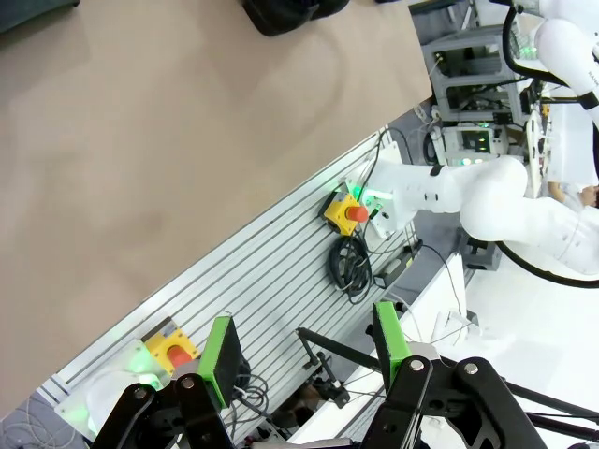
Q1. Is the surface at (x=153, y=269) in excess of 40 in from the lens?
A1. No

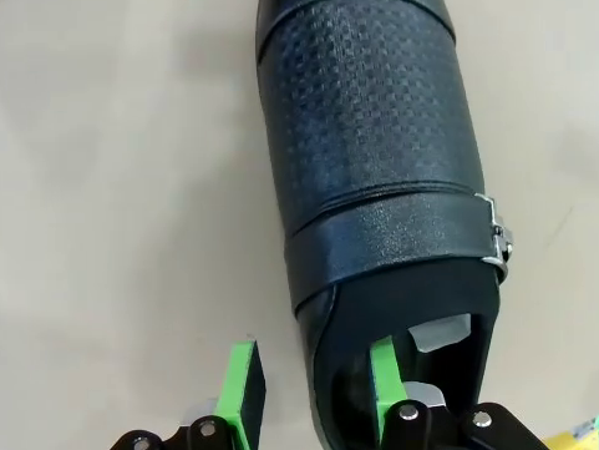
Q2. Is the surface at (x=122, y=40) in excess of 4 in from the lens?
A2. Yes

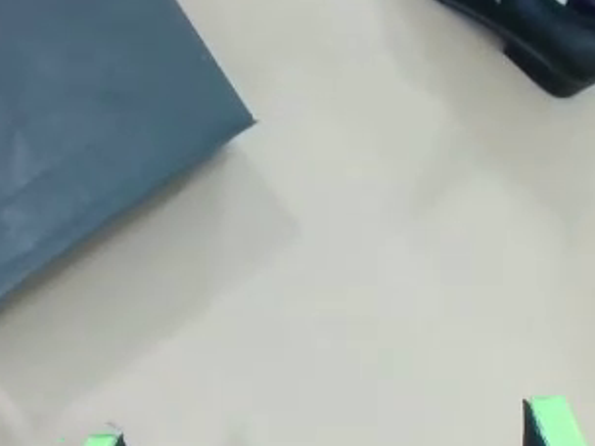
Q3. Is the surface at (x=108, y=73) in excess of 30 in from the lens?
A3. No

